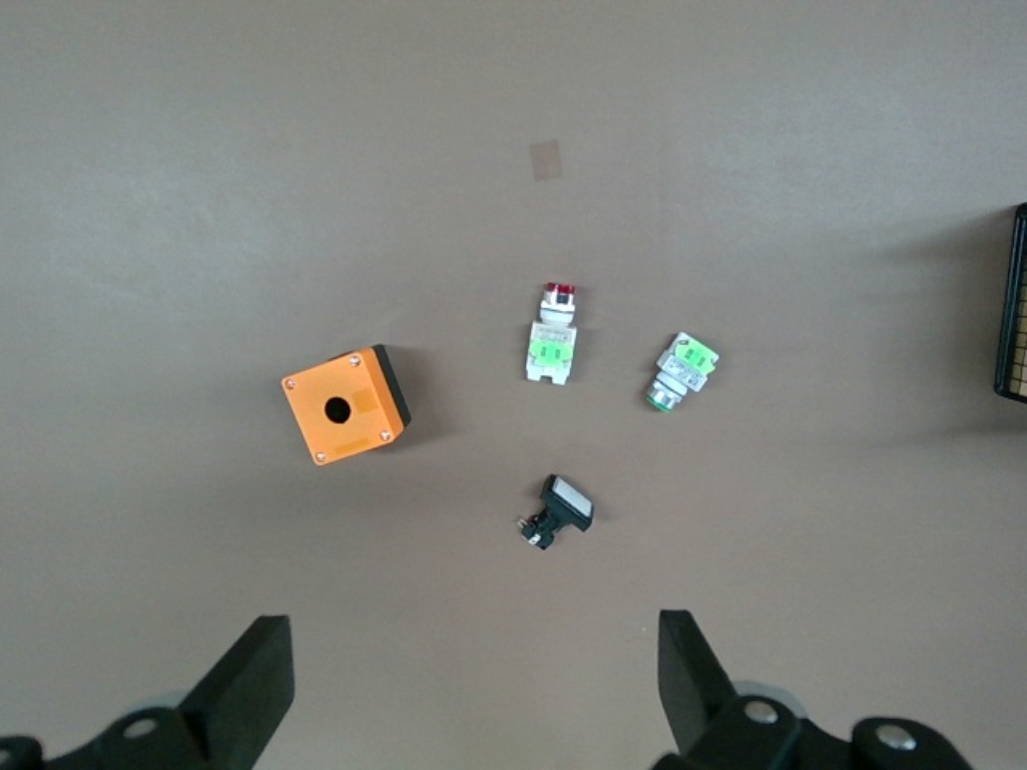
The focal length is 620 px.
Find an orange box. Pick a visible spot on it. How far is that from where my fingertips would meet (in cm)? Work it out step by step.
Where the fingertips would meet: pixel (479, 627), depth ≈ 16.4 cm
Orange box: pixel (347, 401), depth ≈ 49.5 cm
Forward = object depth - fingertip depth = 49.5 - 16.4 = 33.1 cm
Right of the fingertips ≈ -12.6 cm
Down from the fingertips ≈ -5.4 cm
Straight-line distance = √(forward² + right² + down²) = √(33.1² + (-12.6)² + (-5.4)²) = 35.8 cm
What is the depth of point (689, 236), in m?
0.512
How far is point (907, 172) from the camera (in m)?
0.493
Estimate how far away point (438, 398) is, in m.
0.552
